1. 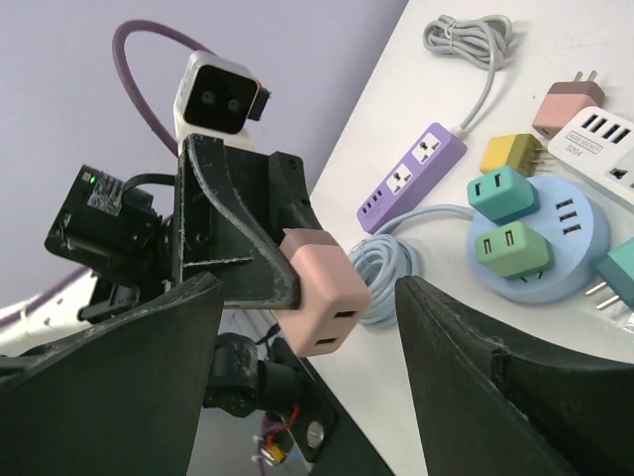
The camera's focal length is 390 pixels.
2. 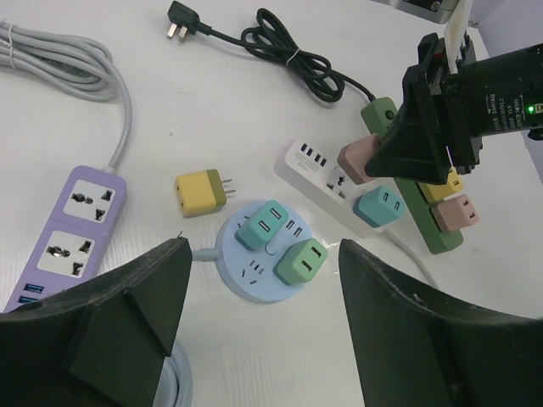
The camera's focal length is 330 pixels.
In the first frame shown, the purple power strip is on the right.
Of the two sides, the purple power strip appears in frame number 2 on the left.
